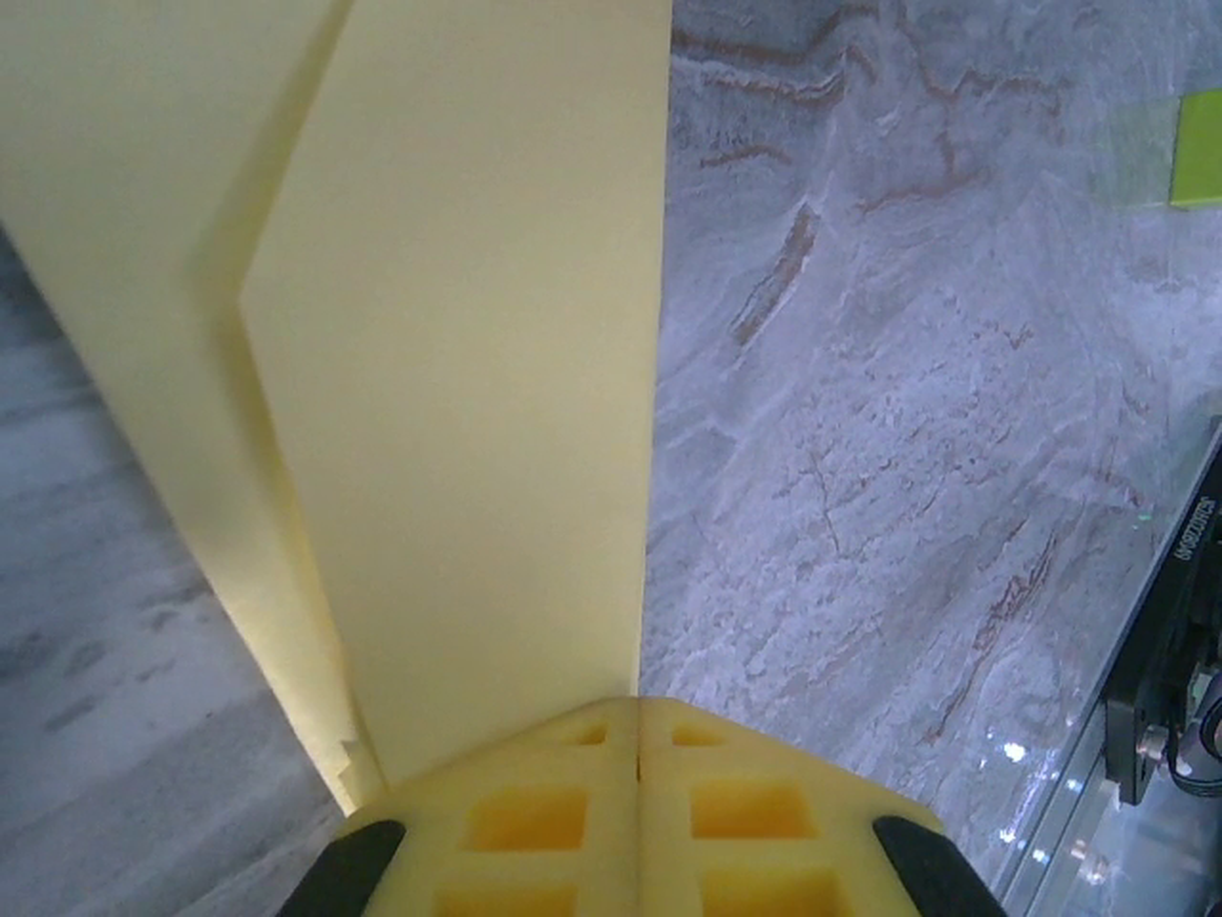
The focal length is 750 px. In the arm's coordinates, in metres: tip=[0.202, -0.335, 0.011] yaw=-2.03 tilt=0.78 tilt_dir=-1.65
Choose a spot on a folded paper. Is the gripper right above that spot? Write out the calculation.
Folded paper: pixel (459, 383)
Spot straight below the gripper: (618, 734)
Offset right in the picture ≈ -0.023 m
Offset up in the picture ≈ 0.047 m
Picture right, in the arm's axes = (cos(yaw), sin(yaw)) = (cos(-2.03), sin(-2.03)) = (-0.443, -0.896)
Picture up, in the arm's axes = (-sin(yaw), cos(yaw)) = (0.896, -0.443)
Move = offset right × picture right + offset up × picture up = -0.023 × (-0.443, -0.896) + 0.047 × (0.896, -0.443) = (0.052, 0.000) m
New position = tip + move = (0.202, -0.335) + (0.052, 0.000) = (0.254, -0.335) m
Distance to move = √(0.052² + 0.000²) = 0.052 m
Lined up (within 0.02 m)? 0.052 ≥ 0.02, so no
